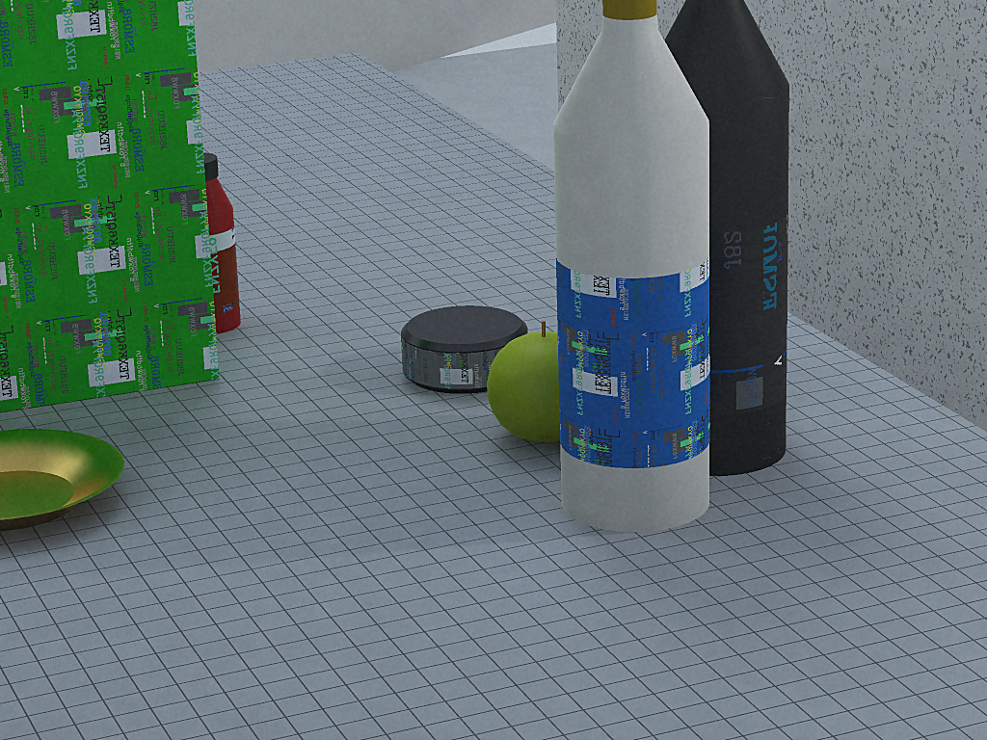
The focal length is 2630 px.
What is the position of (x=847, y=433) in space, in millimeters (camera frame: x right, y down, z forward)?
(223, 40, 1658)

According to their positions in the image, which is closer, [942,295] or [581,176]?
[581,176]

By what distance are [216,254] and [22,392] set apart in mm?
188

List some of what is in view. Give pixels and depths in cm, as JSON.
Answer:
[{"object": "bottle", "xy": [632, 282], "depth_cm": 147.2}]

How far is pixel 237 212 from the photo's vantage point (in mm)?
2143

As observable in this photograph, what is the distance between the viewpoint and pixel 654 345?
1486 millimetres

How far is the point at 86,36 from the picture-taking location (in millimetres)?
1673

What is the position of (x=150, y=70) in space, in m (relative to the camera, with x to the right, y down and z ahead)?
(-0.221, -0.193, 1.695)

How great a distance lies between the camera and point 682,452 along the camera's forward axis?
4.978ft

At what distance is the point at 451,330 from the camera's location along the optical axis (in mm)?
1755

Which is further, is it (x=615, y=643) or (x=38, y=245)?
(x=38, y=245)

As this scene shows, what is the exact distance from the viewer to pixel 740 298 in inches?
61.46

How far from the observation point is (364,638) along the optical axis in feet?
4.615

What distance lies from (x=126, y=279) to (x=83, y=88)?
133 millimetres

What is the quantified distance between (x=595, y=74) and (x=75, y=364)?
466 mm

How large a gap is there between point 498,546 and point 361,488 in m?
0.122

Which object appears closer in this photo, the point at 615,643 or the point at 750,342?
the point at 615,643

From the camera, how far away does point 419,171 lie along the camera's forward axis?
7.348ft
